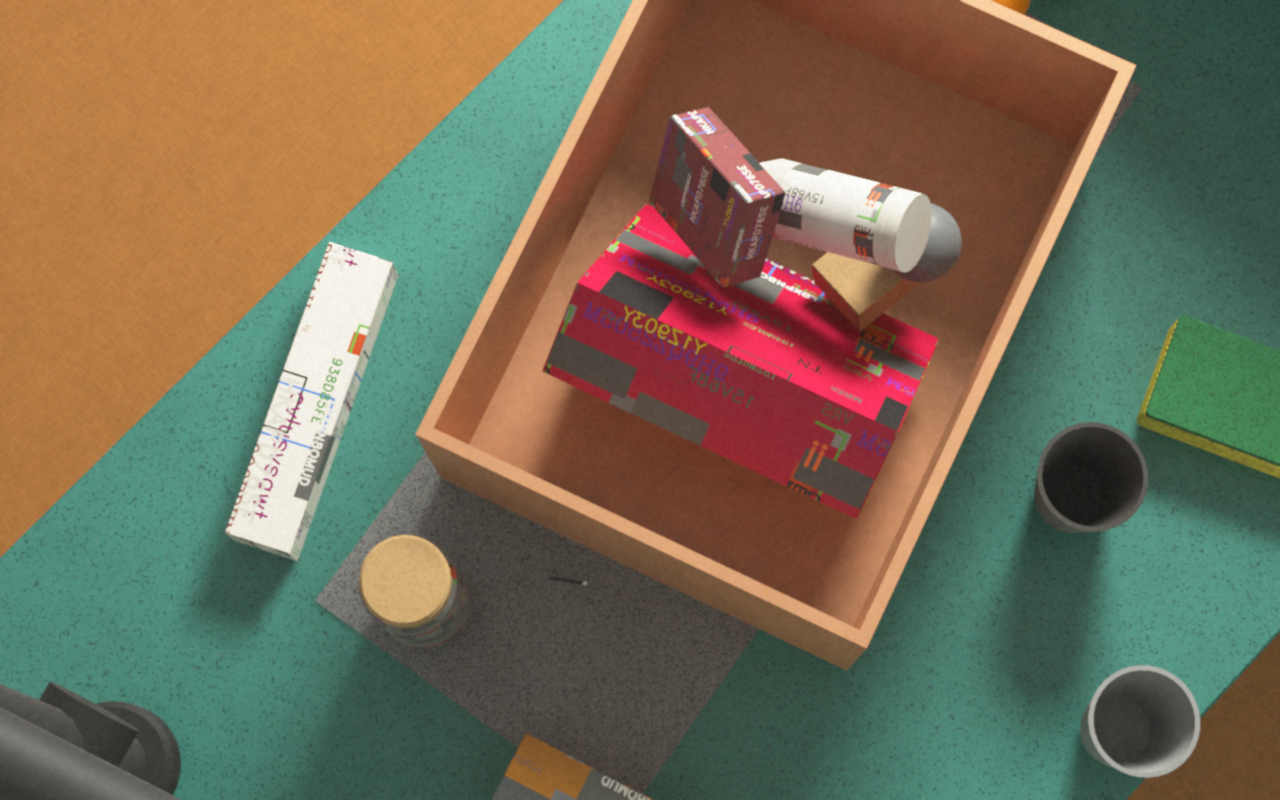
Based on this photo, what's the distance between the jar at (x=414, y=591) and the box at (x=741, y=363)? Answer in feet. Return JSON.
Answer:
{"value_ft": 0.8}
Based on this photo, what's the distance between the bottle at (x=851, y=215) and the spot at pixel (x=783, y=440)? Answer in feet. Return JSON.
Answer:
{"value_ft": 0.5}
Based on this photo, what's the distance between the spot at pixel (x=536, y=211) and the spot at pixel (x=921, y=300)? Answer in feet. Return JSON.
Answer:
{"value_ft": 1.0}
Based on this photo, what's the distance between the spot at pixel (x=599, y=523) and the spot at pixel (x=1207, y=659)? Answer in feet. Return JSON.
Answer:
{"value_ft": 1.4}
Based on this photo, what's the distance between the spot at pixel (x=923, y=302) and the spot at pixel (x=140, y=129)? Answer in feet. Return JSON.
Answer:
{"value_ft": 3.7}
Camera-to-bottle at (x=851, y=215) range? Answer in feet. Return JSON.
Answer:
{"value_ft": 5.0}
